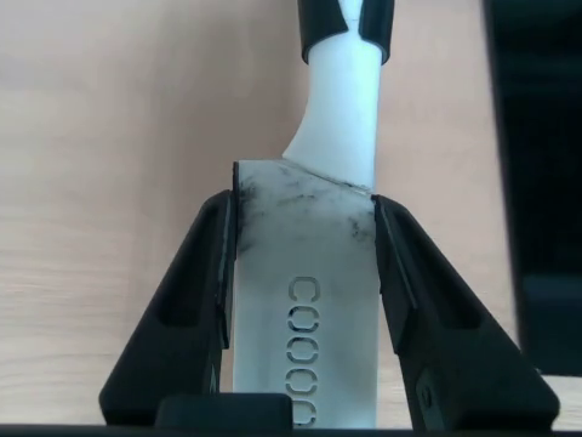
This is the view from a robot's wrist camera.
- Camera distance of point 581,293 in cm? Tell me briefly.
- The range from the camera to point 581,293 is 23.3 centimeters.
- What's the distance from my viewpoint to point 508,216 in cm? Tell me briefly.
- Point 508,216 lies at roughly 24.2 centimeters from the camera.
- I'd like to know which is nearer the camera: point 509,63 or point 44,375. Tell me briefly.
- Point 509,63 and point 44,375 differ in depth, and the closer of them is point 44,375.
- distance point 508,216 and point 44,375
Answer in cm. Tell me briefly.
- Taking depth into account, point 508,216 and point 44,375 are 27.9 centimeters apart.
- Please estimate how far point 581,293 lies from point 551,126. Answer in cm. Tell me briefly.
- From point 581,293 to point 551,126 it is 10.4 centimeters.
